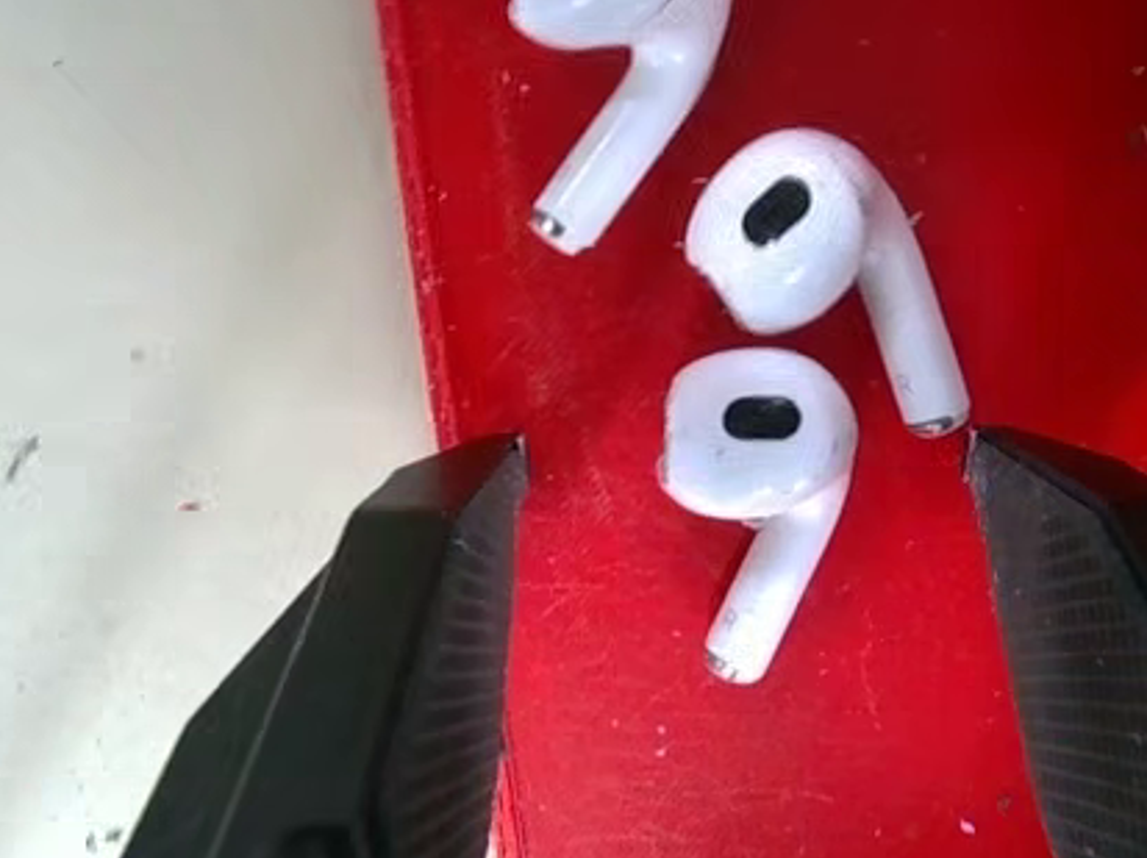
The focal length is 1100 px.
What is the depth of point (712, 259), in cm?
10.3
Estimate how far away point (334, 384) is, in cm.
11.1
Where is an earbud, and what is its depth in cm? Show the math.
Location: (798, 217)
Opposite edges: (734, 159), (957, 425)
Size in the image = sqrt((957 - 734)^2 + (425 - 159)^2) = 347 px
Actual size: about 3.4 cm
Distance = focal length * actual size / size in the image = 1100 * 3.4 / 347 = 10.8 cm
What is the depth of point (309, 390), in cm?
11.1
